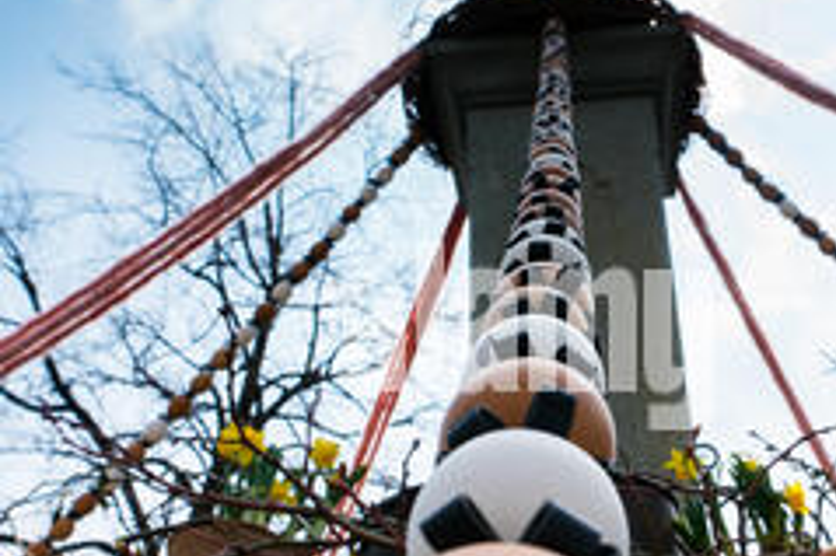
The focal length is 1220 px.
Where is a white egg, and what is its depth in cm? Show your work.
Location: (519, 498)
Endpoints: (418, 498), (620, 501)
Apparent size = √((620 − 418)² + (501 − 498)²) = 202 px
Physical size ≈ 3.9 cm
Depth = focal length × physical size / apparent size = 1220 × 3.9 / 202 = 23.6 cm
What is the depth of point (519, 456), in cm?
23.6
